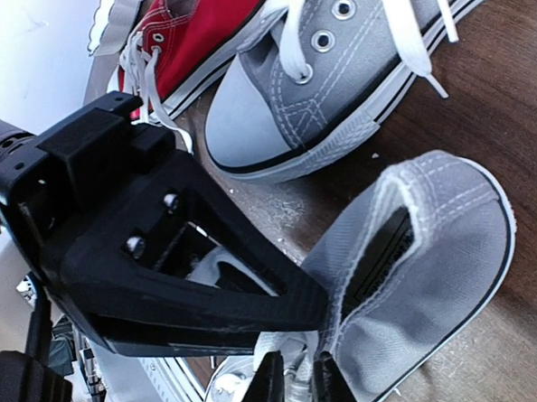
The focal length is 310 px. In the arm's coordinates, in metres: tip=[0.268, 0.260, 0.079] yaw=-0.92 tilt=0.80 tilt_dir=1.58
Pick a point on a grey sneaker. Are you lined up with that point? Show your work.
Grey sneaker: pixel (421, 284)
Going straight down, the gripper lands at: (335, 341)
Gap right in the picture ≈ 0.031 m
Gap up in the picture ≈ 0.026 m
Picture right, in the arm's axes = (cos(yaw), sin(yaw)) = (cos(-0.92), sin(-0.92)) = (0.606, -0.796)
Picture up, in the arm's axes = (-sin(yaw), cos(yaw)) = (0.796, 0.606)
Move = gap right × picture right + gap up × picture up = 0.031 × (0.606, -0.796) + 0.026 × (0.796, 0.606) = (0.039, -0.009) m
Target = tip + move = (0.268, 0.260) + (0.039, -0.009) = (0.307, 0.251) m
Distance to move = √(0.039² + (-0.009)²) = 0.040 m
Lined up (within 0.02 m)? 0.040 ≥ 0.02, so no
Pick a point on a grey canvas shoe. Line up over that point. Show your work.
Grey canvas shoe: pixel (334, 58)
Going straight down, the gripper lands at: (335, 341)
Gap right in the picture ≈ 0.003 m
Gap up in the picture ≈ 0.110 m
Picture right, in the arm's axes = (cos(yaw), sin(yaw)) = (cos(-0.92), sin(-0.92)) = (0.606, -0.796)
Picture up, in the arm's axes = (-sin(yaw), cos(yaw)) = (0.796, 0.606)
Move = gap right × picture right + gap up × picture up = 0.003 × (0.606, -0.796) + 0.110 × (0.796, 0.606) = (0.089, 0.064) m
Target = tip + move = (0.268, 0.260) + (0.089, 0.064) = (0.357, 0.324) m
Distance to move = √(0.089² + 0.064²) = 0.110 m
Lined up already (within 0.02 m)? 0.110 ≥ 0.02, so no
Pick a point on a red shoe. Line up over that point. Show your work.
Red shoe: pixel (183, 46)
Going straight down, the gripper lands at: (335, 341)
Gap right in the picture ≈ -0.121 m
Gap up in the picture ≈ 0.170 m
Picture right, in the arm's axes = (cos(yaw), sin(yaw)) = (cos(-0.92), sin(-0.92)) = (0.606, -0.796)
Picture up, in the arm's axes = (-sin(yaw), cos(yaw)) = (0.796, 0.606)
Move = gap right × picture right + gap up × picture up = -0.121 × (0.606, -0.796) + 0.170 × (0.796, 0.606) = (0.062, 0.199) m
Target = tip + move = (0.268, 0.260) + (0.062, 0.199) = (0.330, 0.459) m
Distance to move = √(0.062² + 0.199²) = 0.208 m
Lined up already (within 0.02 m)? 0.208 ≥ 0.02, so no
